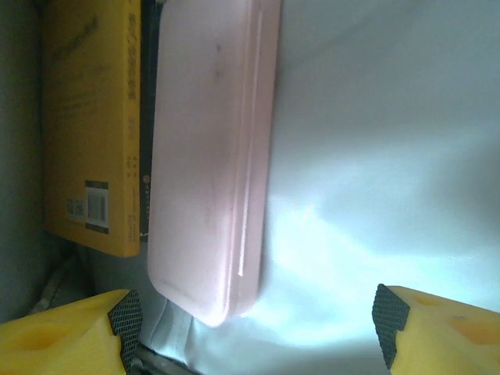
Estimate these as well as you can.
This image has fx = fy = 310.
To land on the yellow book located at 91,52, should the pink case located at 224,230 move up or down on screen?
up
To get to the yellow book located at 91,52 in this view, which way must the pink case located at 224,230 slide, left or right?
left
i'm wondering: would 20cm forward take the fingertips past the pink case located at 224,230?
yes
